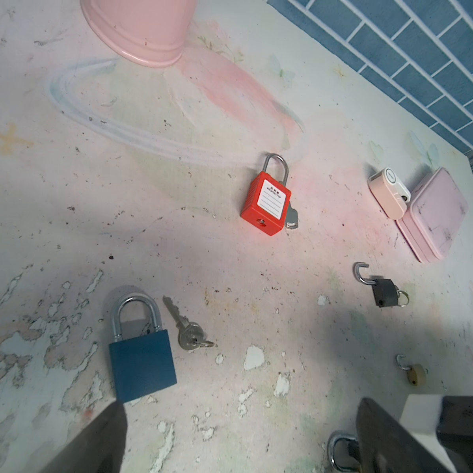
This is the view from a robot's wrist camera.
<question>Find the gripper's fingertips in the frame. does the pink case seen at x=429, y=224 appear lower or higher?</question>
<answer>higher</answer>
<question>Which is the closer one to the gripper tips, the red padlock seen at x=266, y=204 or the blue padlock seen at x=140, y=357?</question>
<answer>the blue padlock</answer>
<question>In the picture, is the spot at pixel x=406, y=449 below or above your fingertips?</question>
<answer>below</answer>
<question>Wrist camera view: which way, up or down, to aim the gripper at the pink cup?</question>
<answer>up</answer>
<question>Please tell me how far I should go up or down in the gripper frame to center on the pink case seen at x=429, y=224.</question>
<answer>42 millimeters down</answer>
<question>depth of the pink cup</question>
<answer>221 millimeters</answer>
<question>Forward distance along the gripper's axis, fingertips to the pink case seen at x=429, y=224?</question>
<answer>298 millimeters</answer>
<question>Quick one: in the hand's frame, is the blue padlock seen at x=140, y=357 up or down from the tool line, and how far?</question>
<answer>42 millimeters down</answer>
